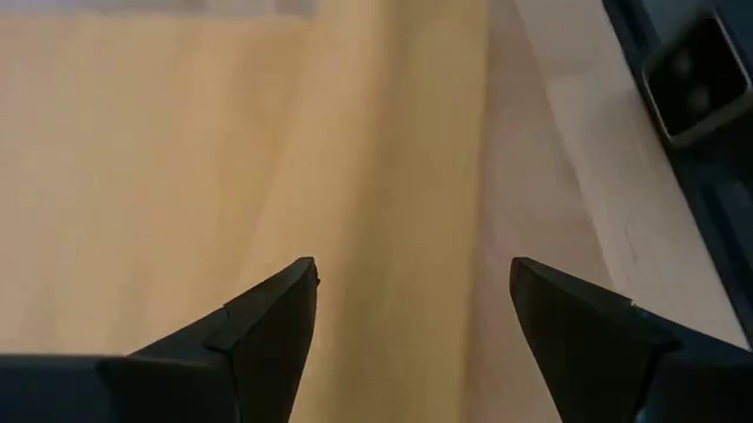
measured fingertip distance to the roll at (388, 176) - 3.8 in
